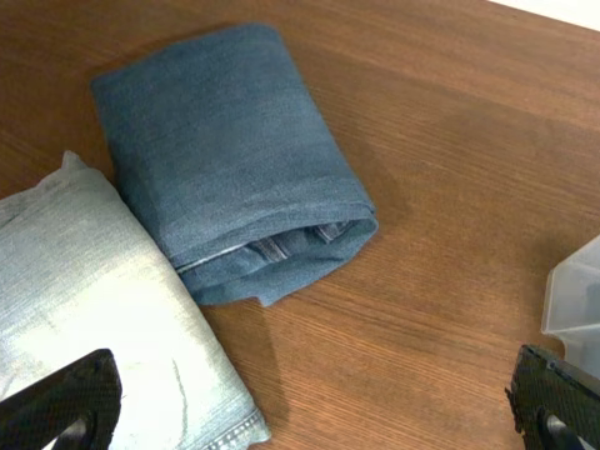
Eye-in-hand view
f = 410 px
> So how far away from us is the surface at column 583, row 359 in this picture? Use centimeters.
28.9
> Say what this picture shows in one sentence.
Two folded pieces of fabric, one dark blue and one pale grey, lie on a brown wooden surface with part of a clear or whitish plastic object at the right edge.
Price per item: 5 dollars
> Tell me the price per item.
5 dollars
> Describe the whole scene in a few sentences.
A brown wood-grain surface holds a dark blue folded fabric item and, to its lower left, a pale grey one that runs out of view. Part of a translucent whitish object shows at the right edge. Black gripper fingers are visible in the two lower corners.
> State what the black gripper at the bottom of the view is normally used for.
Grasping and moving objects
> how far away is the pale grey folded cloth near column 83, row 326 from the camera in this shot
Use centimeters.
29.0
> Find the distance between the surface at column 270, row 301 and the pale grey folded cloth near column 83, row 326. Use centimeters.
13.6
